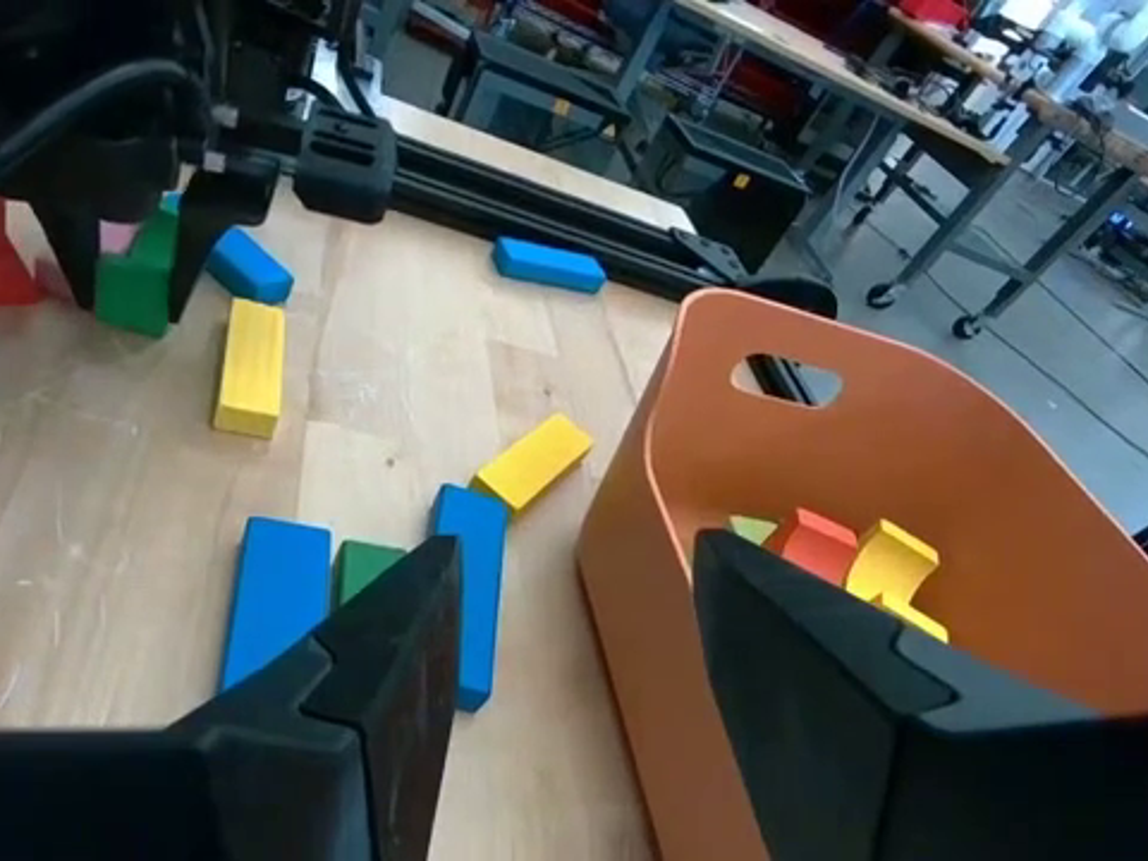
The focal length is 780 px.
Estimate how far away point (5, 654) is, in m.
0.220
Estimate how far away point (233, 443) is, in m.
0.309
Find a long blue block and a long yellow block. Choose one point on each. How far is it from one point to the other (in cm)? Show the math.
Long blue block: pixel (527, 261), depth ≈ 49.0 cm
Long yellow block: pixel (257, 321), depth ≈ 34.4 cm
Difference across the image ≈ 13.9 cm
Depth difference = 49.0 - 34.4 = 14.6 cm
Total distance = √(difference across the image² + depth difference²) = √(13.9² + 14.6²) = 20.2 cm
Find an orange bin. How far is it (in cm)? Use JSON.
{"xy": [914, 453], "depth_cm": 36.1}
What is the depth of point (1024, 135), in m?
2.946
